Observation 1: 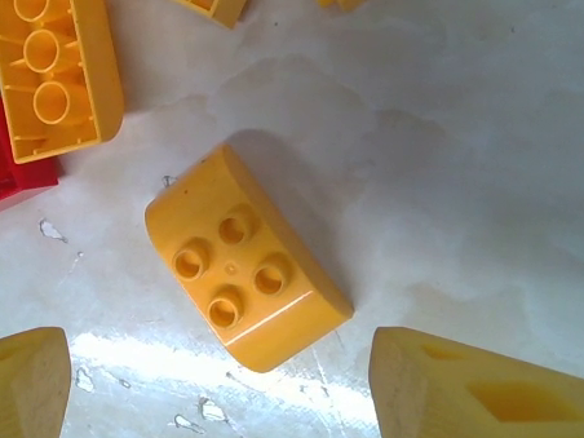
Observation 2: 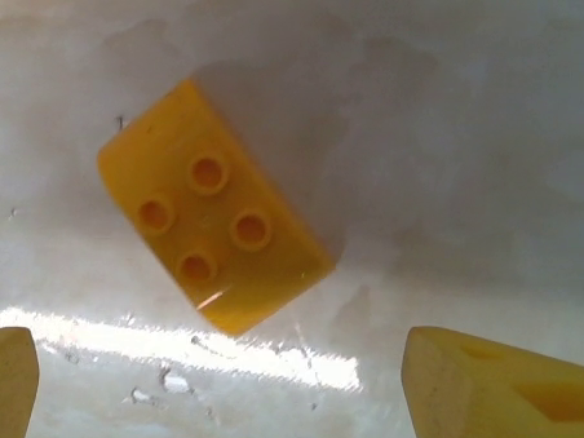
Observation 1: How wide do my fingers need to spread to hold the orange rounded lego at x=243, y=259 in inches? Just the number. 1.3
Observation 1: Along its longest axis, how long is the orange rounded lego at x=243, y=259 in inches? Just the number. 2.4
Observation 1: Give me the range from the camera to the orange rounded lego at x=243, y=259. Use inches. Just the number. 5.4
